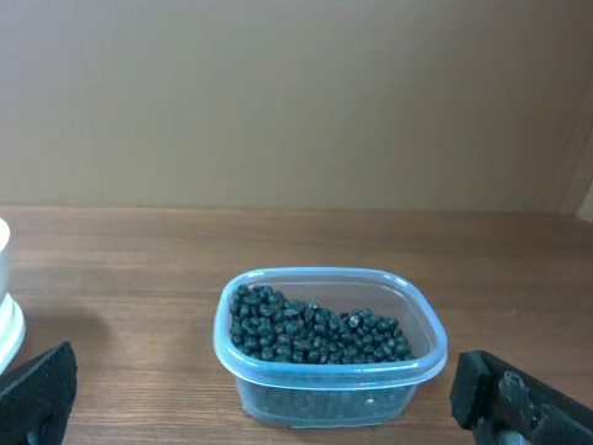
Need to know the nearer one: the spot at pixel (587, 425) or the spot at pixel (392, 382).
[a] the spot at pixel (392, 382)
[b] the spot at pixel (587, 425)

b

Taking depth into account, what's the distance between the spot at pixel (580, 239) and the spot at pixel (341, 142)?
[a] 375mm
[b] 218mm

a

How far does the spot at pixel (271, 189) lie from the point of view of this shot?
[a] 625mm
[b] 1091mm
[c] 1904mm
[d] 3324mm

a

How far apart are the spot at pixel (271, 189) and the spot at pixel (587, 425) in real space, point to point?
[a] 309mm
[b] 573mm

b

which one is more distant the spot at pixel (475, 150) or the spot at pixel (446, 276)
[a] the spot at pixel (446, 276)
[b] the spot at pixel (475, 150)

b

depth of the spot at pixel (580, 239)
[a] 286mm
[b] 607mm

b

So how far away from us is the spot at pixel (341, 142) in this picture?
[a] 2094mm
[b] 3905mm
[c] 1123mm
[d] 603mm

d

Kindly provide the distance between the spot at pixel (475, 150) and the spot at pixel (446, 276).
[a] 375mm
[b] 242mm

b

